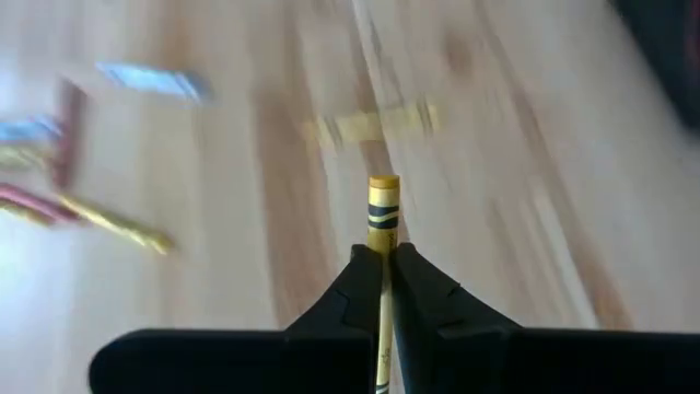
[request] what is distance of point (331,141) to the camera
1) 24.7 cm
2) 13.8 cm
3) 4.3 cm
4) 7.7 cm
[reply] 1) 24.7 cm
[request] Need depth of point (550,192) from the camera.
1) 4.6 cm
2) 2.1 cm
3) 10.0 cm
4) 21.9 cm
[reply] 4) 21.9 cm
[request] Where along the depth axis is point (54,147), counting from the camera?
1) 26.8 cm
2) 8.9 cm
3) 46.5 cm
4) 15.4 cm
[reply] 1) 26.8 cm
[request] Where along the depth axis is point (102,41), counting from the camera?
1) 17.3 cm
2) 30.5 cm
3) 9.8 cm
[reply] 2) 30.5 cm
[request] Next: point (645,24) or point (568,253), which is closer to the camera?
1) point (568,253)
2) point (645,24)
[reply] 1) point (568,253)
